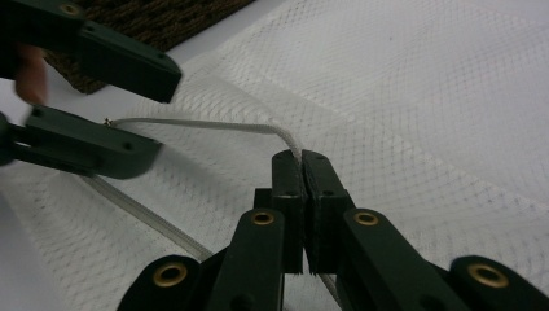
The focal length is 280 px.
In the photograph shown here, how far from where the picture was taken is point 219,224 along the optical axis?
15.4cm

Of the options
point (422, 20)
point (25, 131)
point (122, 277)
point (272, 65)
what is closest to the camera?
point (25, 131)

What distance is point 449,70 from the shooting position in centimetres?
21.7

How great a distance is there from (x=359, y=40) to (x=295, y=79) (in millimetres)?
76

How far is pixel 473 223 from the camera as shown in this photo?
0.479 ft

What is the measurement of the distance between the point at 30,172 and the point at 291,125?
0.18 meters

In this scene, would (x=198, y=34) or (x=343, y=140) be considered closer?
(x=343, y=140)

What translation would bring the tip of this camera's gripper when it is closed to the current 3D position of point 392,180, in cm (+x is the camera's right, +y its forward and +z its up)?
(6.1, 5.2, -0.6)

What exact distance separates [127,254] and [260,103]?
0.422 ft

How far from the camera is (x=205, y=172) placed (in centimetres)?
17.5

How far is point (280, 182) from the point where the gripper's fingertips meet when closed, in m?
0.03

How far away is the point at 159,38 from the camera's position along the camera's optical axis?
0.794 feet

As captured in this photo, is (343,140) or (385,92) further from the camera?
(385,92)

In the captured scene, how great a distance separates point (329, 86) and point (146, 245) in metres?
0.16

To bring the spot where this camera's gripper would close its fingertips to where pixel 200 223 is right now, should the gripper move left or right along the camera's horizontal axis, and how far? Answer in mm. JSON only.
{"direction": "left", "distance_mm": 50}

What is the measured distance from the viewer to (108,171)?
0.11 m

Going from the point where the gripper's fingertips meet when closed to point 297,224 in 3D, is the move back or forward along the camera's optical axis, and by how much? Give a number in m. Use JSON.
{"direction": "back", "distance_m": 0.033}

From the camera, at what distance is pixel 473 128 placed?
182 millimetres

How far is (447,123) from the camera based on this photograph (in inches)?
7.35

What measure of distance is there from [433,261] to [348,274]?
0.09 metres

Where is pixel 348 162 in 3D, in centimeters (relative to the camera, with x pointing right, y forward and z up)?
(4.7, 17.3, -0.4)

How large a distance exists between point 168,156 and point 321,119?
4.17 inches

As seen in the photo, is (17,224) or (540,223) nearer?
(540,223)

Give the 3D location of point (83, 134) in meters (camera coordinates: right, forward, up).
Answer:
(-0.070, 0.103, 0.008)

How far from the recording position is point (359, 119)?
193 millimetres

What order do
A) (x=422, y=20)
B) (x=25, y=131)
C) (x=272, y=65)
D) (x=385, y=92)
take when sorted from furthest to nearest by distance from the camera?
(x=422, y=20) → (x=272, y=65) → (x=385, y=92) → (x=25, y=131)

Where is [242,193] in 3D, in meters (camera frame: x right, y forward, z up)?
(-0.018, 0.164, -0.022)
